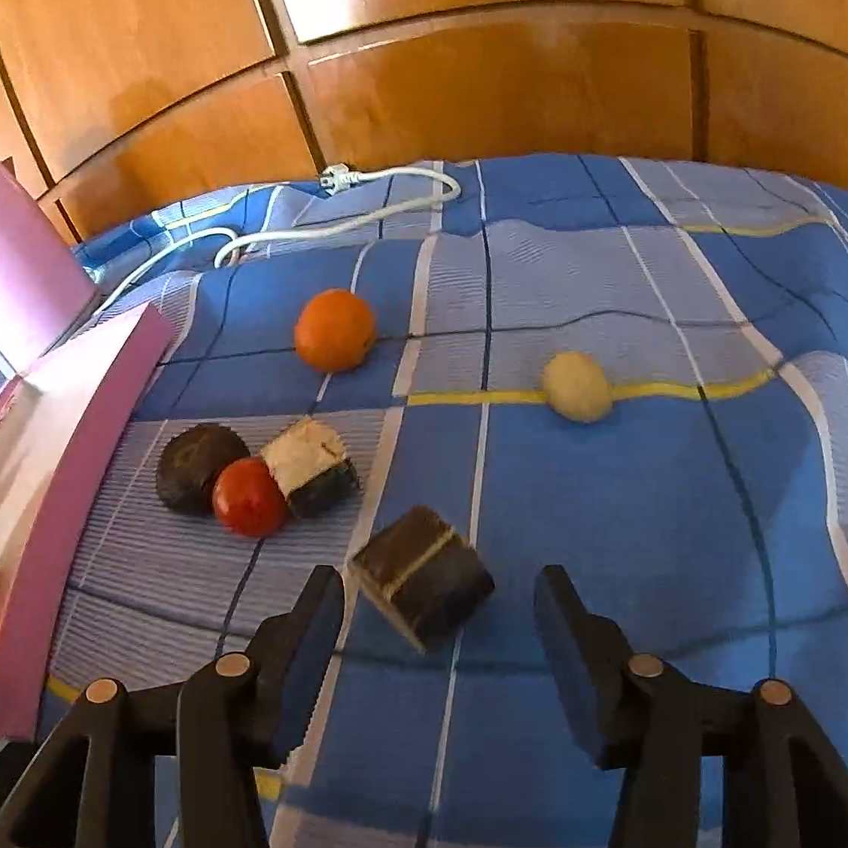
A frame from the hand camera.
Input: To make space for a caption beside the pale ball at 576,387, away from the orange at 335,329, should the image be padded on the left or right edge?
Output: right
Input: If you scanned the image starting at its right edge, which would you reach last, the dark round fruit at 200,465 or the orange at 335,329?
Output: the dark round fruit
Input: Would a coin placed midway between the red tomato at 249,496 and the pale ball at 576,387 be on the left of the pale ball at 576,387 in the photo?
Output: yes
Input: As a diptych made by cutting this image in two, which panel shows the red tomato at 249,496, left or right?
Output: left
